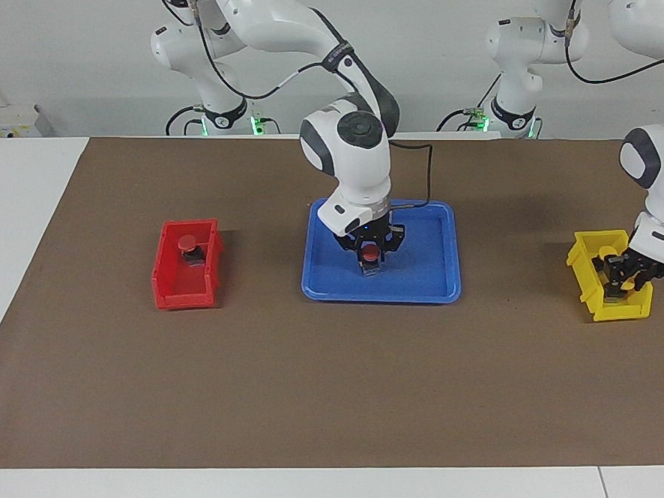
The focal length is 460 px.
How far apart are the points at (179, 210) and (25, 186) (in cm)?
39.7
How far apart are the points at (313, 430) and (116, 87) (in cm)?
162.5
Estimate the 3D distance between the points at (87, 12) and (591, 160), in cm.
167.5
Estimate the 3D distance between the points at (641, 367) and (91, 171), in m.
1.322
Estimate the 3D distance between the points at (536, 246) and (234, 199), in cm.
72.2
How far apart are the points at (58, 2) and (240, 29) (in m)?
1.220
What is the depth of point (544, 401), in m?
0.854
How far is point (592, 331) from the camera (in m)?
0.933
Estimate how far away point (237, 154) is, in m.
1.206
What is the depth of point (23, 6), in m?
1.543
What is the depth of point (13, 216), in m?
1.074
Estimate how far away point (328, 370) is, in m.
0.883
